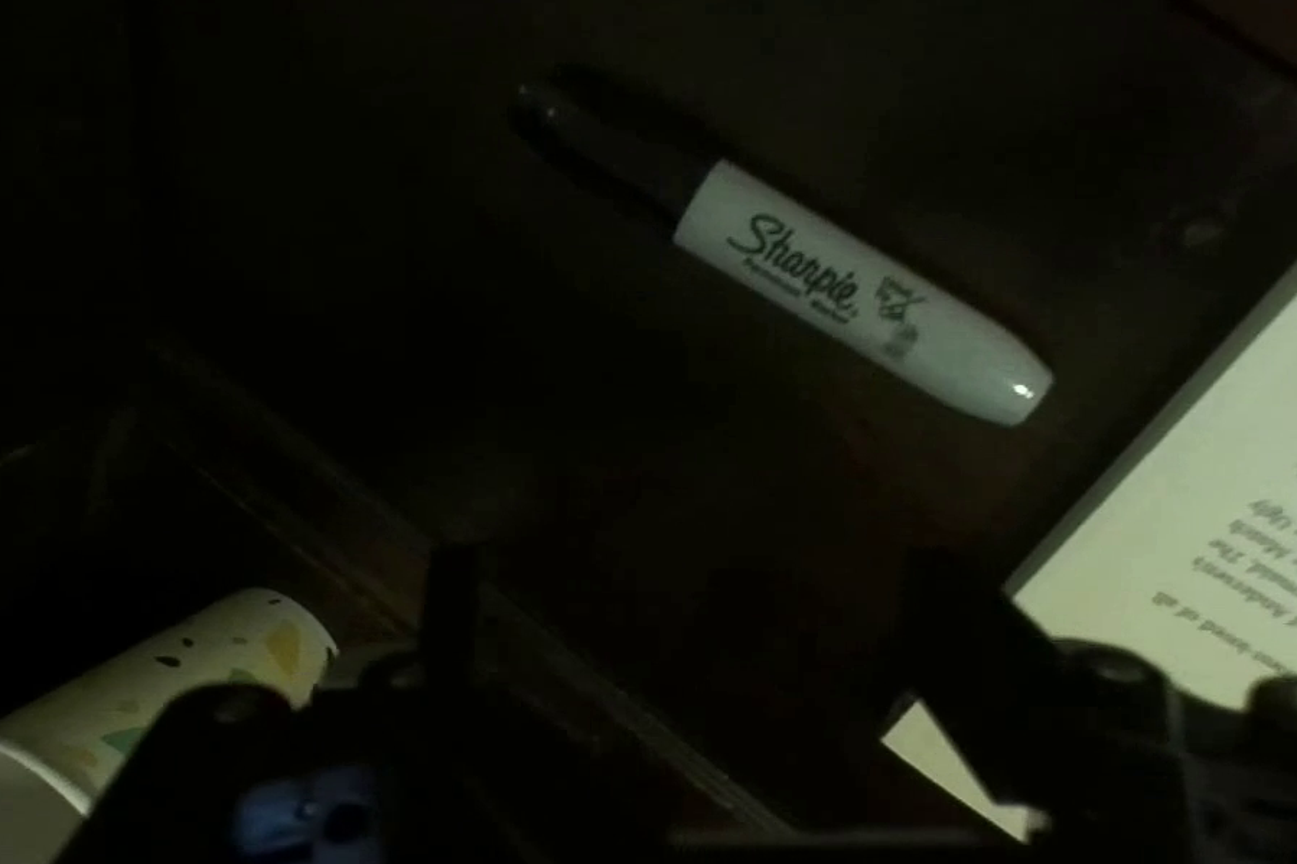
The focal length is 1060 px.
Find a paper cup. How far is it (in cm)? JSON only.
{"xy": [19, 776], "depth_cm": 29.4}
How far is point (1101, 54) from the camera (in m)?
0.203
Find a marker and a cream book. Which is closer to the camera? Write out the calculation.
Marker: pixel (609, 134), depth: about 25.0 cm
Cream book: pixel (1231, 560), depth: about 21.8 cm
Depths: 21.8 < 25.0
Closer: cream book
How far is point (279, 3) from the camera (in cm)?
28.5
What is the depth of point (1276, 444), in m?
0.207
